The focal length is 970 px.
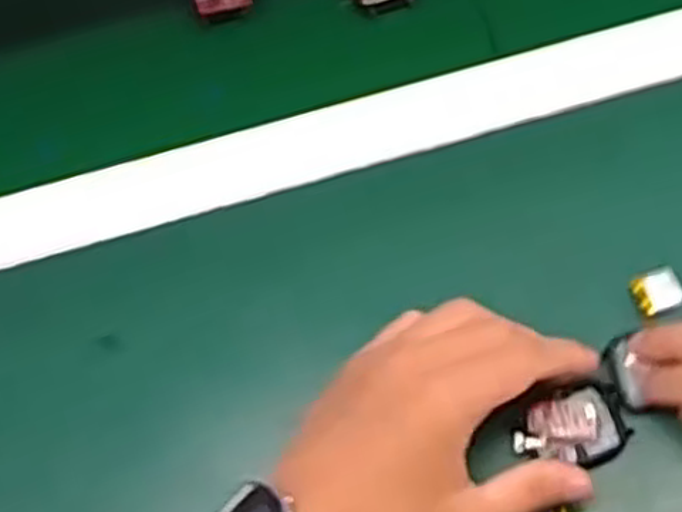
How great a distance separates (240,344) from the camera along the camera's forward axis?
49.0 cm

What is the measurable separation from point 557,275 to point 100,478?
24.4 cm

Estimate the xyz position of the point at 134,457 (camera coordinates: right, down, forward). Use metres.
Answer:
(-0.095, 0.095, 0.484)

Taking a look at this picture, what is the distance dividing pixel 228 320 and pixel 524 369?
16.7 centimetres

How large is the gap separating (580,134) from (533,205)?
1.77 inches

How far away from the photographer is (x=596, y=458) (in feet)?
1.373

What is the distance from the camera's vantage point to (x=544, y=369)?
389mm

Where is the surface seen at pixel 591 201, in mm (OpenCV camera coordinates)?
(132, -29, 493)

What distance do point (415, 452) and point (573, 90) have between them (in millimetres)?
229

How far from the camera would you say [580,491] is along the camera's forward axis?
391 mm

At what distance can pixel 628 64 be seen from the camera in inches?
19.66

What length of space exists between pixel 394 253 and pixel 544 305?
0.273 feet

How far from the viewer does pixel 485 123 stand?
50.8cm

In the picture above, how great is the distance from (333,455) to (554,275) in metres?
0.176

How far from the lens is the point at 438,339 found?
1.311ft

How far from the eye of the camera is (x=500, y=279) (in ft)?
1.637

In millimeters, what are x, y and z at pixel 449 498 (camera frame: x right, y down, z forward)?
(43, 93, 375)

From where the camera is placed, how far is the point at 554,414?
423 mm
